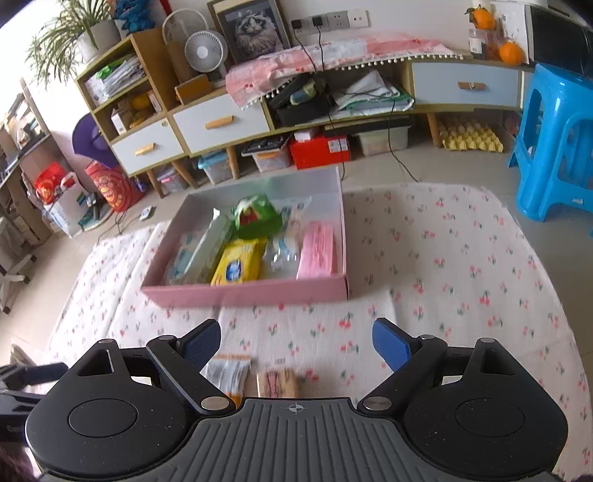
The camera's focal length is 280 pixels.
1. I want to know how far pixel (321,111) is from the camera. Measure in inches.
34.7
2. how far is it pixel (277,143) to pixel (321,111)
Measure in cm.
22.0
